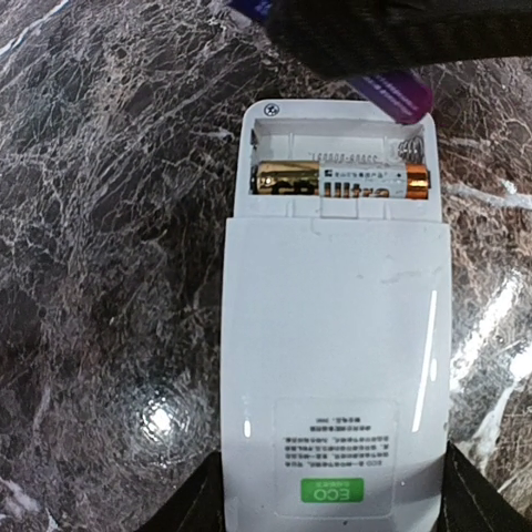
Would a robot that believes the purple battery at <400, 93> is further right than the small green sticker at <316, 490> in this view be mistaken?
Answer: no
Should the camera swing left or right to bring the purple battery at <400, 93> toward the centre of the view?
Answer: right
